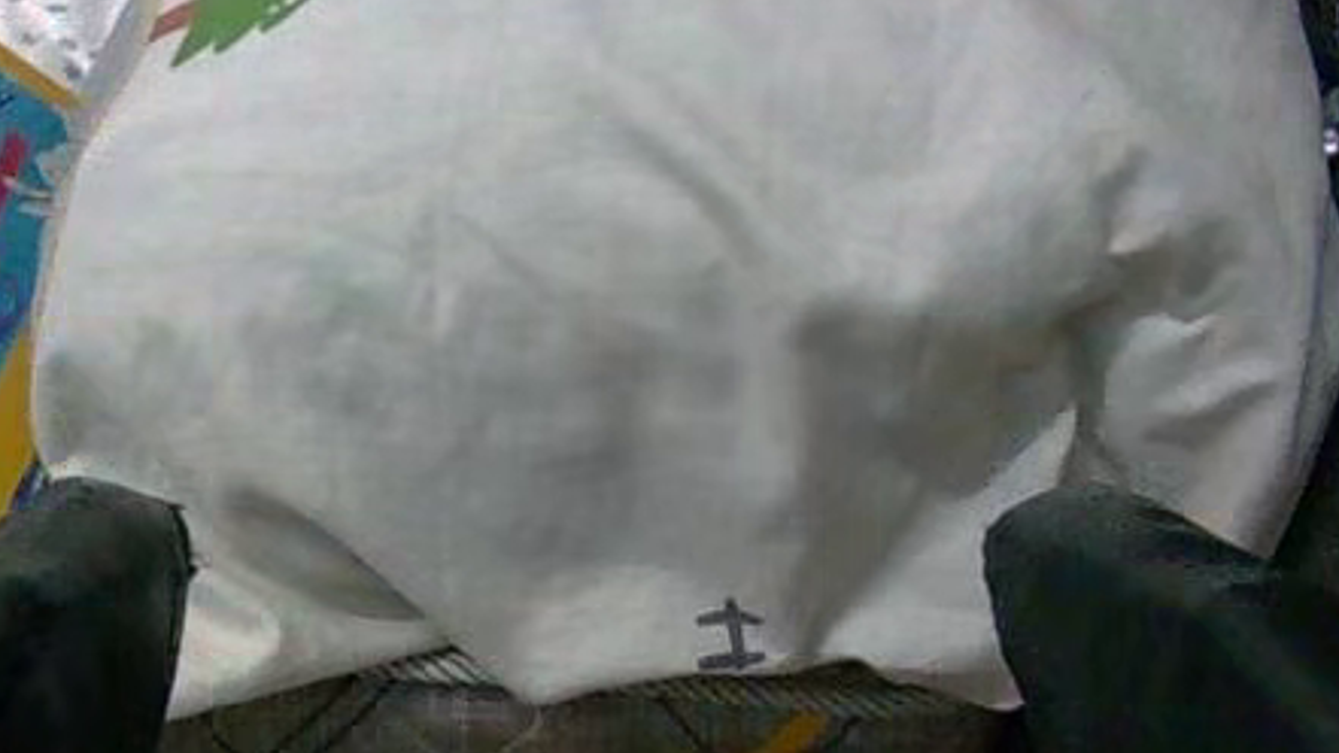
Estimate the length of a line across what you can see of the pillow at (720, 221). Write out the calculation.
Real size ≈ 29.4 cm
Endpoints: (65, 221), (1334, 221)
Size in the image = 1334 − 65 = 1269 px
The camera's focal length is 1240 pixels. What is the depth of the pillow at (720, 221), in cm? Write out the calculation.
Distance from the camera = focal length × real size / size in the image = 1240 × 29.4 / 1269 = 28.7 cm
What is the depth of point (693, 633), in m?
0.314
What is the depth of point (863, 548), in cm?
30.0
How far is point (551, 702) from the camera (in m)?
0.324
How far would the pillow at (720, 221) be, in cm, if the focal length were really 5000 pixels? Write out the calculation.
Distance from the camera = focal length × real size / size in the image = 5000 × 29.4 / 1269 = 115.8 cm
